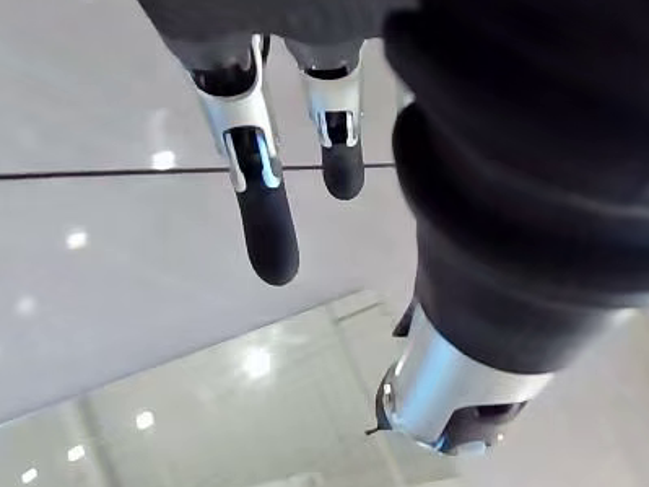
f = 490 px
In this picture, how far from the camera is pixel (220,64) (mm)? Digits only.
Answer:
117
Give the depth of pixel (602,313) relative to the camera. [mm] Digits only.
Answer:
115
Could you estimate how far pixel (487,15) is from the camera (mm)? Digits only.
Answer:
49
From where this photo was taken, how far away is pixel (446,111) (mm)? Digits only.
Answer:
61
Is the distance from the camera to pixel (352,140) greater than the distance to pixel (615,67)?
Answer:
Yes.
From this vantage point, how far off is pixel (379,0) (mm)? Digits only.
Answer:
64
